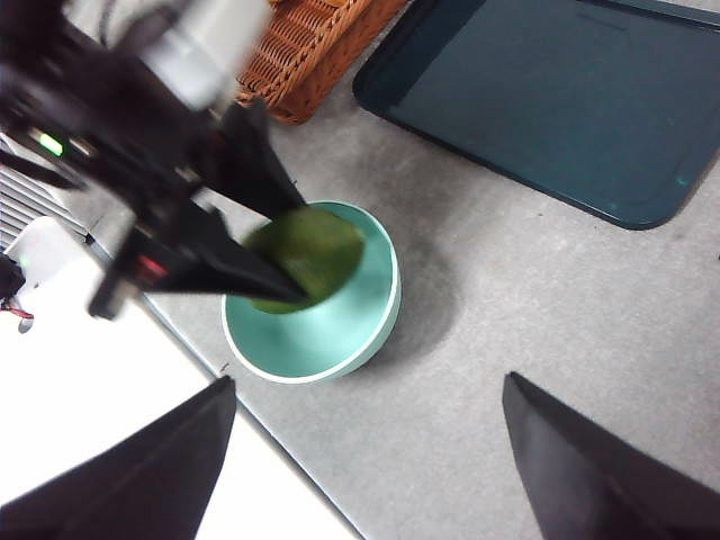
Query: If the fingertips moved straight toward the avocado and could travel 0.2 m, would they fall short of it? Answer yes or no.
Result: no
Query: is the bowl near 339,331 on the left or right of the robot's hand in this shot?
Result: left
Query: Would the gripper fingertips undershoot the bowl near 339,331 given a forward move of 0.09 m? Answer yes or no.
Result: yes
